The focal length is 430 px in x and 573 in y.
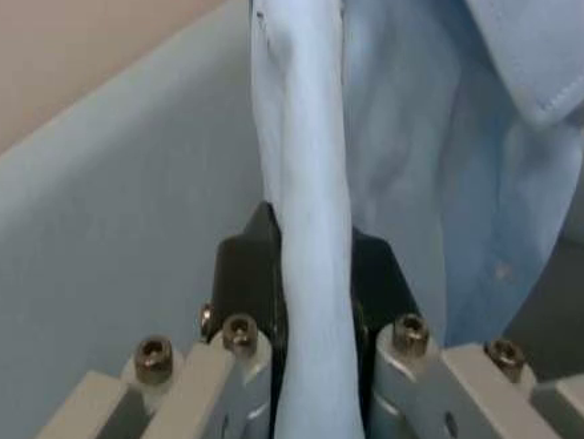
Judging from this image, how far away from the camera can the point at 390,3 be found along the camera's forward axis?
174mm

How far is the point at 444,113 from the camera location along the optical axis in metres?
0.18

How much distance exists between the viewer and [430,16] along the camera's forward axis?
17.5 centimetres

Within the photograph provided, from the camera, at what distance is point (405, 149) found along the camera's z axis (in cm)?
18.2

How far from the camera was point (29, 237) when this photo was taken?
50.1 cm

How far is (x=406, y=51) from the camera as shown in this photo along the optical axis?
179mm

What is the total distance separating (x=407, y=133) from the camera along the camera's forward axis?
0.18 m

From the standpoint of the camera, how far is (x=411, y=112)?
0.599 ft

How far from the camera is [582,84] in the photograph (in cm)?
15.1
